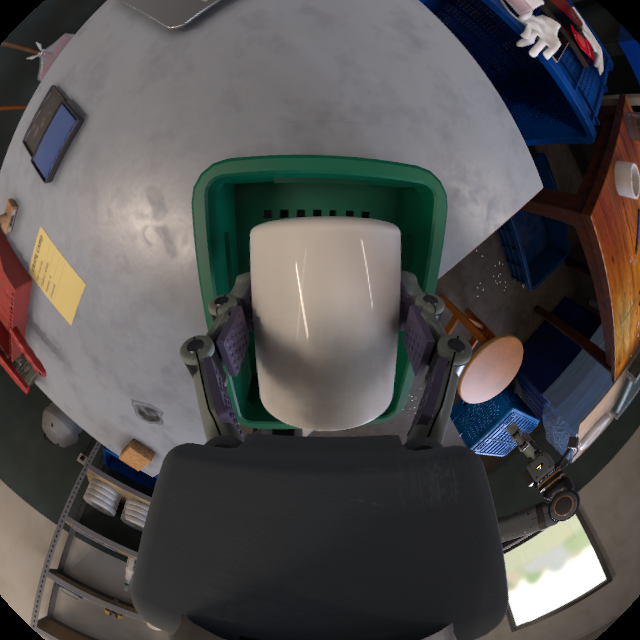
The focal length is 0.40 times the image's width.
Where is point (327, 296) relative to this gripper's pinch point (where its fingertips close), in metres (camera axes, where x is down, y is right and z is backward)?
(0.003, -0.001, 0.044)

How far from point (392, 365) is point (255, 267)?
0.081m

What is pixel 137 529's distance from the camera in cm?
104.5

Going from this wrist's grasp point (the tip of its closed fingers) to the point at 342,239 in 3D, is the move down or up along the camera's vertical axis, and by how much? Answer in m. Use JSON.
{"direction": "up", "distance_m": 0.018}

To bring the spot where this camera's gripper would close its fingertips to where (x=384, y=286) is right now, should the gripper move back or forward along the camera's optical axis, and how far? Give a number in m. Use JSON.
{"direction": "back", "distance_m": 0.037}

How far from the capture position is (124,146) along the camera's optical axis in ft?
0.633

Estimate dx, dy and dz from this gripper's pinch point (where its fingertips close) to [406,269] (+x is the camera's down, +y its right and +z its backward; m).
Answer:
(-0.037, 0.081, -0.096)

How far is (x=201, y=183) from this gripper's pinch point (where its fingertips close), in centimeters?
12.4

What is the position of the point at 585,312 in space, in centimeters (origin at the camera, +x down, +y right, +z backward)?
(-4.9, 174.9, -101.8)

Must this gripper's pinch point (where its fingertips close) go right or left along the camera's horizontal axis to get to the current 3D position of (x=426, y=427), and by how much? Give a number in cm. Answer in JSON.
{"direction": "right", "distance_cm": 3.0}

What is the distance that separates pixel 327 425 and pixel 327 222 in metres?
0.088

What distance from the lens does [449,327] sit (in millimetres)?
1036

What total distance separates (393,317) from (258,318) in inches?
2.43

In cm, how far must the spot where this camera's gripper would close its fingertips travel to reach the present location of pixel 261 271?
4.6

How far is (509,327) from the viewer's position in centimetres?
129.1

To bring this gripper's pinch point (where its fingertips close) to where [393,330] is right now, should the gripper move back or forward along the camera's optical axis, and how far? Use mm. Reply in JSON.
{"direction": "back", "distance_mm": 24}

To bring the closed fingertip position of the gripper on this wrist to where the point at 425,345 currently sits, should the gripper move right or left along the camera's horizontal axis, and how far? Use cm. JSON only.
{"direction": "right", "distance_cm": 3.9}

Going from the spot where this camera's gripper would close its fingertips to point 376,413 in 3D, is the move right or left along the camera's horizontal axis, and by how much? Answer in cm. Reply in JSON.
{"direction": "right", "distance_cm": 2.5}

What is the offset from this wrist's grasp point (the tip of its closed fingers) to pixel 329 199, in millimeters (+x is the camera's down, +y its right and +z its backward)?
(-112, 6, -102)

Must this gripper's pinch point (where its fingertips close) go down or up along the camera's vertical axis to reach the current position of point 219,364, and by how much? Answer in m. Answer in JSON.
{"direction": "down", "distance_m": 0.031}
